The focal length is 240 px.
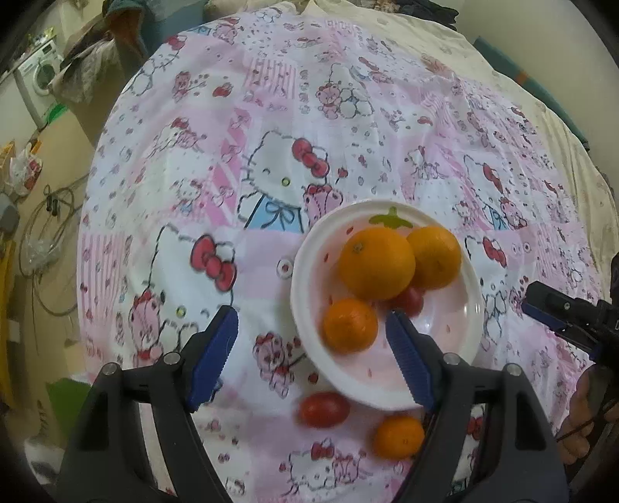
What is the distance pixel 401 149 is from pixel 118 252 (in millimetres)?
364

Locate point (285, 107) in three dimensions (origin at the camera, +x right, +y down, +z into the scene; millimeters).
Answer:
(-34, -191, 283)

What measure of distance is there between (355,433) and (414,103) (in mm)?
496

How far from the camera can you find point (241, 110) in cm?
25.6

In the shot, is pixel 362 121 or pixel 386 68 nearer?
pixel 362 121

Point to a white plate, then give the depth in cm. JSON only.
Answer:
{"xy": [445, 333], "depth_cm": 20.3}

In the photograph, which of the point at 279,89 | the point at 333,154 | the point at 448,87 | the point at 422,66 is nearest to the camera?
the point at 333,154

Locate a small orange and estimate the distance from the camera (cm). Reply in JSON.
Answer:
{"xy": [399, 436], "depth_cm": 13.8}

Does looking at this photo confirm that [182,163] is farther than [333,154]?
No

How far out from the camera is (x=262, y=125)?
0.847 feet

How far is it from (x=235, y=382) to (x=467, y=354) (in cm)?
20.7

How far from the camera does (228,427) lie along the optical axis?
13.2 centimetres

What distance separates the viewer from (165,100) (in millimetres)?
225

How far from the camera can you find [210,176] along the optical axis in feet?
0.686

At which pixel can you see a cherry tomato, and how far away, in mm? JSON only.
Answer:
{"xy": [410, 301], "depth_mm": 196}

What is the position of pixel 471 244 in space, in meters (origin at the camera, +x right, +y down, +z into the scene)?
(0.199, -0.005, 0.247)

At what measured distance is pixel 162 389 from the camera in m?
0.053

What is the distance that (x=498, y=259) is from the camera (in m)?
0.242

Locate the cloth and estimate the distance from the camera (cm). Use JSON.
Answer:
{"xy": [271, 116], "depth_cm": 26.8}

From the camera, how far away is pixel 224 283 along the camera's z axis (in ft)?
0.584

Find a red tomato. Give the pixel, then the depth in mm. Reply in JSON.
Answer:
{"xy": [324, 409], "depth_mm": 146}

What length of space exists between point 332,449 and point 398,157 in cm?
33.2
